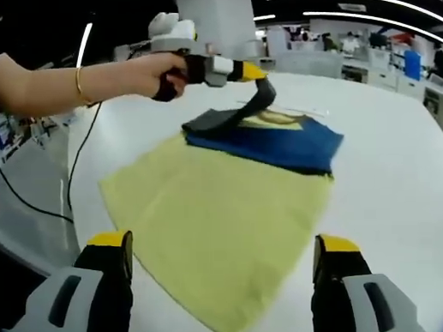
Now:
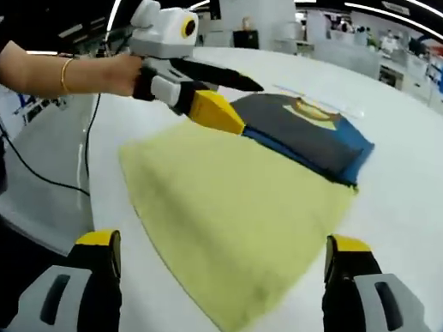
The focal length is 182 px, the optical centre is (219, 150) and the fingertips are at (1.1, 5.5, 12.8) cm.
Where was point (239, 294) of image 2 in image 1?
[231, 297]
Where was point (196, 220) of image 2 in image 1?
[178, 231]
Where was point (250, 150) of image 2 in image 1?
[222, 162]
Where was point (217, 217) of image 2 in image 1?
[198, 226]
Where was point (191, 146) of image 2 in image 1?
[165, 167]
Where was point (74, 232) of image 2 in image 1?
[60, 255]
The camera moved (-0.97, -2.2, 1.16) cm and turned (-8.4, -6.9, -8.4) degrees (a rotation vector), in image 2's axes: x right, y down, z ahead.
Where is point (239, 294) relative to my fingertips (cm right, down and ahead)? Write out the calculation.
In image 1: (231, 297)
Lens distortion: too large to triangulate
Depth ≈ 13.2 cm
Right of the camera ≈ 1.9 cm
Down from the camera ≈ 13.7 cm
Offset = (right, down, depth) - fingertips = (1.9, 13.7, 13.2) - (1.1, 5.5, 12.8) = (0.8, 8.2, 0.4) cm
Between the fingers? no
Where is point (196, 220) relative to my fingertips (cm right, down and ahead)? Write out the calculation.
In image 1: (178, 231)
Lens distortion: too large to triangulate
Depth ≈ 20.7 cm
Right of the camera ≈ -2.7 cm
Down from the camera ≈ 8.4 cm
Offset = (right, down, depth) - fingertips = (-2.7, 8.4, 20.7) - (1.1, 5.5, 12.8) = (-3.8, 2.9, 7.9) cm
Between the fingers? no
